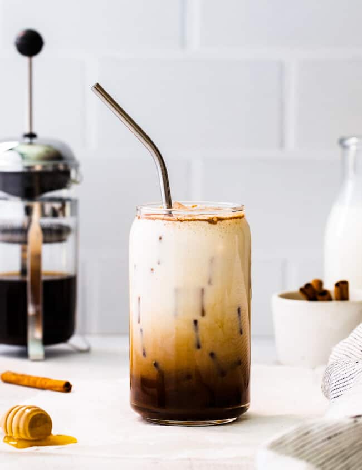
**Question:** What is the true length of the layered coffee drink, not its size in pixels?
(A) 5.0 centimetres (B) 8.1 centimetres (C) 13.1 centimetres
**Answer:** (C) 13.1 centimetres

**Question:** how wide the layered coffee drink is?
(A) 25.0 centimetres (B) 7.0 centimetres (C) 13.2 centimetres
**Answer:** (B) 7.0 centimetres

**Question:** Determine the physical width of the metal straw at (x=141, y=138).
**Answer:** 0.5 centimetres

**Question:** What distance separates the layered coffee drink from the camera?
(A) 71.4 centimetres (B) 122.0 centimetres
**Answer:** (A) 71.4 centimetres

